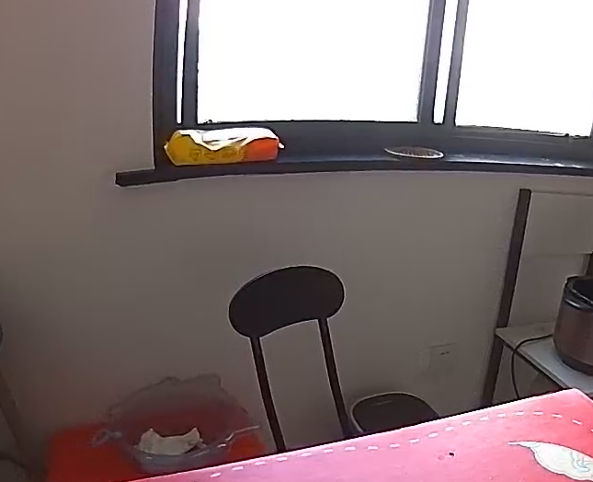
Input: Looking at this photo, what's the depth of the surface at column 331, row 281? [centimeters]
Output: It's about 114.0 cm away.
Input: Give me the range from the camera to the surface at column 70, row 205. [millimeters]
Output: I'd estimate 1188 mm.
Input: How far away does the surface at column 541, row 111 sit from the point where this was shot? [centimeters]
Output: It's 161.3 cm away.
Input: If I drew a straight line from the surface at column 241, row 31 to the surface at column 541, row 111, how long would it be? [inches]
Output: Approximately 36.8 in.
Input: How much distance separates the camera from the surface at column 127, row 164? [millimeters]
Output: The camera is 1203 mm from the surface at column 127, row 164.
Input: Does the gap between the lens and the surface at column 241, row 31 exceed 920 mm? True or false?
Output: True
